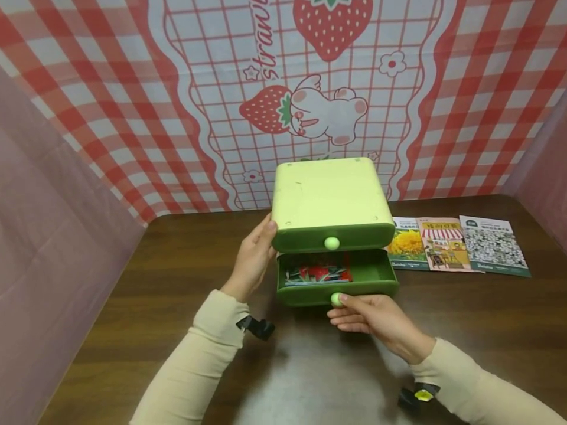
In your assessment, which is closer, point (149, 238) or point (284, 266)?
point (284, 266)

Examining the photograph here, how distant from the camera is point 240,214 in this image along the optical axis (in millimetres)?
822

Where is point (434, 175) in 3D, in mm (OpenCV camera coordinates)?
(378, -103, 694)

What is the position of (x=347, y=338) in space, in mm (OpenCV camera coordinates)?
(116, 254, 514)

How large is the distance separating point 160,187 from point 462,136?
0.733m

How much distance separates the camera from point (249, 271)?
436 millimetres

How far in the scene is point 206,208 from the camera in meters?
0.818

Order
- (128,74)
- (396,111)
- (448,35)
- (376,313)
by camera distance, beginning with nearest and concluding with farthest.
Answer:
(376,313), (448,35), (128,74), (396,111)

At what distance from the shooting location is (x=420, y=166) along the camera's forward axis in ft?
2.198

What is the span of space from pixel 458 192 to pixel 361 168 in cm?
38.7

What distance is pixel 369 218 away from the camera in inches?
17.30

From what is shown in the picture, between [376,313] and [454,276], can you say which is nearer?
[376,313]

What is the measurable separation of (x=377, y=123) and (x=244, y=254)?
404 mm

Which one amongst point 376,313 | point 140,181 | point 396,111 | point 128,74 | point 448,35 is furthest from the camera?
point 140,181

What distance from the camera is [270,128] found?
1.940 feet

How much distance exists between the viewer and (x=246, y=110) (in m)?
0.556

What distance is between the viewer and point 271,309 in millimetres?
588

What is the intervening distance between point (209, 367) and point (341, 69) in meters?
0.563

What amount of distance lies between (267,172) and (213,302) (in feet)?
1.250

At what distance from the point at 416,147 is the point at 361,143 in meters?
0.123

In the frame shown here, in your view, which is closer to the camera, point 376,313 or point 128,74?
point 376,313

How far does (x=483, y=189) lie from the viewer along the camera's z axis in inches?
28.68

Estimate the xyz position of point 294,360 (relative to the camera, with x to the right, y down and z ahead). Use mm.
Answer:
(19, 288, 502)
